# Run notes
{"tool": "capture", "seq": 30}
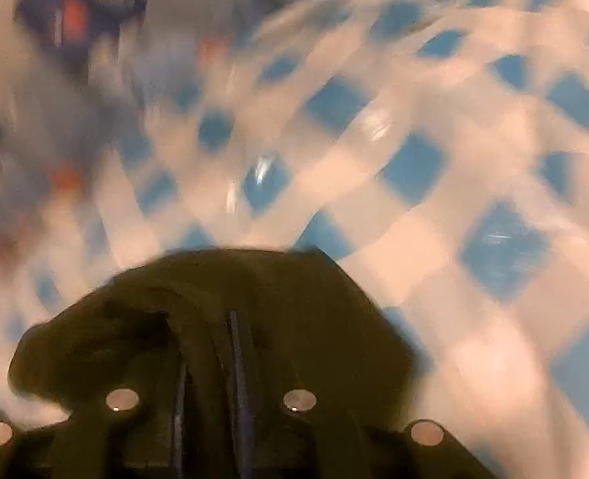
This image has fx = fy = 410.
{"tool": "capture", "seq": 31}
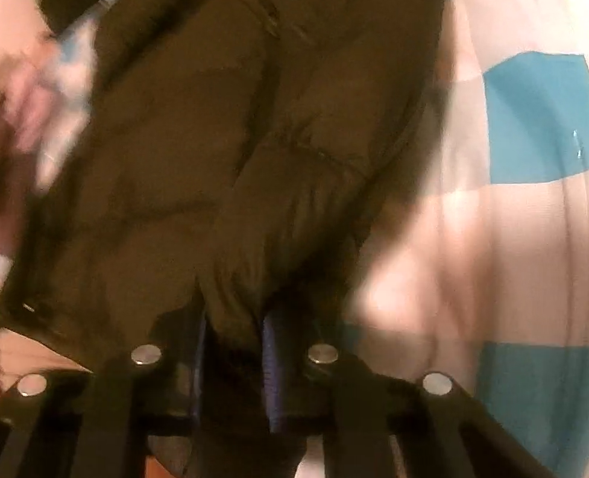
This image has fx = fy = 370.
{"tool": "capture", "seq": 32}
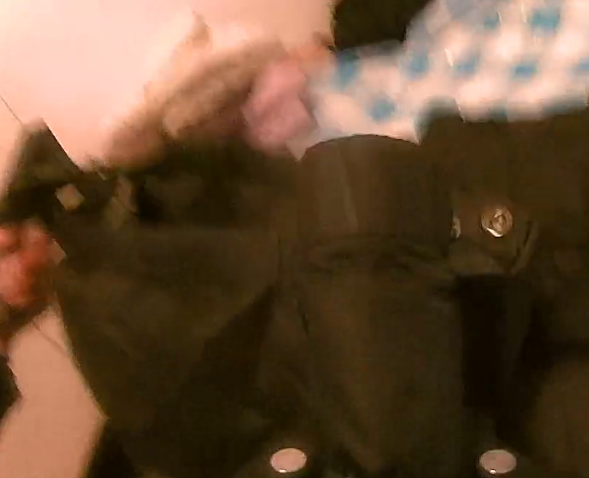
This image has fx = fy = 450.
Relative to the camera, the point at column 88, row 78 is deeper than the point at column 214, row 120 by 214 millimeters.
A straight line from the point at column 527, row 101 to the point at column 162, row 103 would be 536 millimeters long.
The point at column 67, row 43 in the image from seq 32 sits 868 millimeters from the camera.
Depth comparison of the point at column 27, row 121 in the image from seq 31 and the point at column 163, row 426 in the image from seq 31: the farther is the point at column 27, row 121 in the image from seq 31.
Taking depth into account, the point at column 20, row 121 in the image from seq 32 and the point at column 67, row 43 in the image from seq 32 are 197 millimeters apart.
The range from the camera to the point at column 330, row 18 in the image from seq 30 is 437 millimeters.
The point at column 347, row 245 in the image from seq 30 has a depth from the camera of 284 millimeters.
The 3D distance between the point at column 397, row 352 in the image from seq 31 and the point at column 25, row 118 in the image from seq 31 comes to 685 millimeters.
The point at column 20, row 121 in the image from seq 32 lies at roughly 861 millimeters from the camera.
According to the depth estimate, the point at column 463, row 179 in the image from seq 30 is 255 millimeters from the camera.
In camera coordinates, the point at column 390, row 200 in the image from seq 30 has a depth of 285 millimeters.
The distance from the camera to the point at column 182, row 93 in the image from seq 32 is 686 millimeters.
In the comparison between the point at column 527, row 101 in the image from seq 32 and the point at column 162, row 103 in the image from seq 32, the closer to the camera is the point at column 527, row 101 in the image from seq 32.
